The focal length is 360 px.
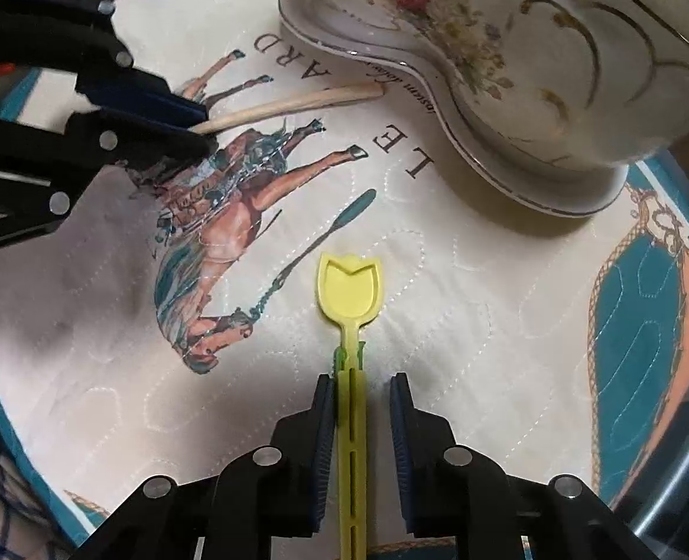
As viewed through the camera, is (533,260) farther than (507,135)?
Yes

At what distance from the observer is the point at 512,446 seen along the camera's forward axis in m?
0.121

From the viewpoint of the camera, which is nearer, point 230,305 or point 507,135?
point 507,135

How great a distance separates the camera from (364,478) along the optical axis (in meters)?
0.117

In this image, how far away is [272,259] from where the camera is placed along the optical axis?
13.4 cm

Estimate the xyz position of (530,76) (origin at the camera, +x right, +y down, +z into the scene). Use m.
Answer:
(0.048, -0.055, 0.076)

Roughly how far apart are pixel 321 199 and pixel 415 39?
0.075m

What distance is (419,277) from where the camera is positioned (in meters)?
0.134

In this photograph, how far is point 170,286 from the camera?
0.130 m

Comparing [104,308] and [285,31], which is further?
[285,31]

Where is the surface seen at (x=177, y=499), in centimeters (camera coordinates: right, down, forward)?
(-3.7, 4.7, 6.3)

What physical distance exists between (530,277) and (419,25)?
0.352ft

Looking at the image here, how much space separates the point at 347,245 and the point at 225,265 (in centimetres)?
4.7

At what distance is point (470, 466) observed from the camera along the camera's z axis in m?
0.070

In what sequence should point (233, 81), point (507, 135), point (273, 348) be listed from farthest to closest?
point (233, 81)
point (273, 348)
point (507, 135)

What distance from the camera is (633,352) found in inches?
5.06

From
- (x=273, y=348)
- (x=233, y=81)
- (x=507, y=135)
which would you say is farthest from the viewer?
(x=233, y=81)

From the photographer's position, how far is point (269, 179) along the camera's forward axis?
139 millimetres

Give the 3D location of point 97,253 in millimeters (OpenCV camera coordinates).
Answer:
(-107, -13, 131)

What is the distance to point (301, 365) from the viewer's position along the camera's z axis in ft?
0.415

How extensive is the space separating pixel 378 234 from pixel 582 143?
3.16 inches

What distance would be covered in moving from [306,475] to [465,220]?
0.111 metres

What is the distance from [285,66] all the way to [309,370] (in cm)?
13.6
